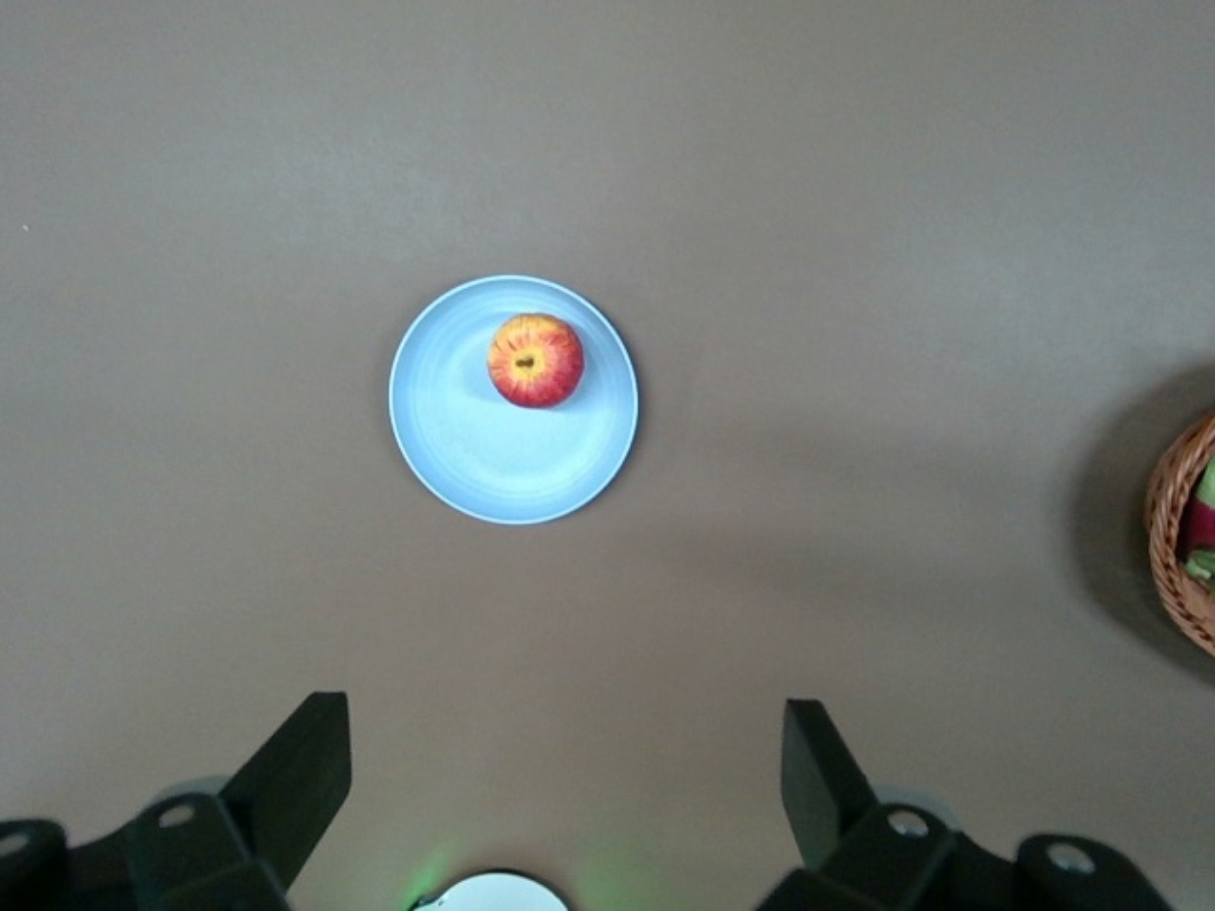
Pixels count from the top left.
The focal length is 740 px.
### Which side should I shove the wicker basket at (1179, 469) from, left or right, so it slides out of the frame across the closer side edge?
left

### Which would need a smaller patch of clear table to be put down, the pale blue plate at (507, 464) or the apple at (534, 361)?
the apple

